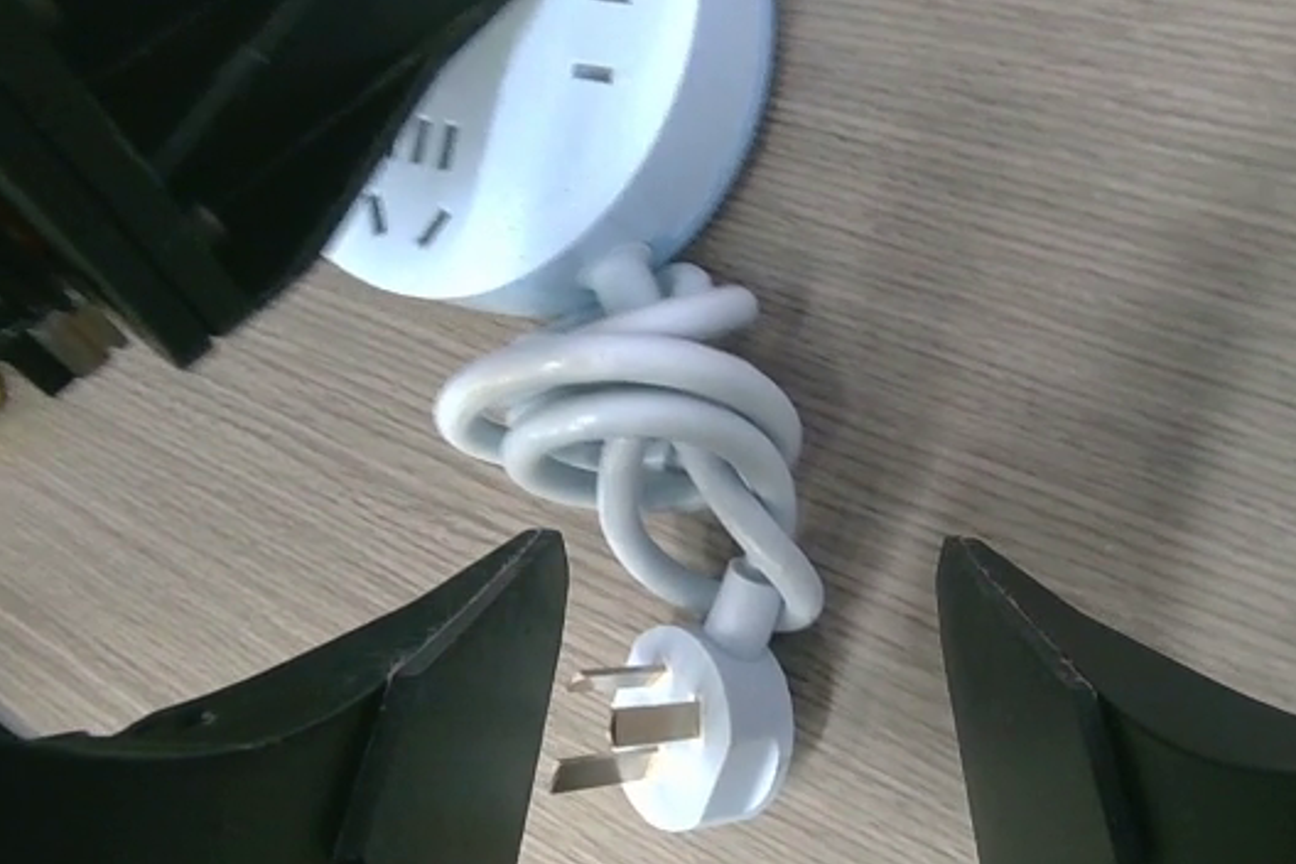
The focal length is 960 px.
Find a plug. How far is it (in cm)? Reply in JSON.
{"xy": [698, 754], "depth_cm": 16.4}
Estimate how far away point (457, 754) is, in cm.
10.0
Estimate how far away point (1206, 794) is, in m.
0.061
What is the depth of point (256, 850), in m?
0.061
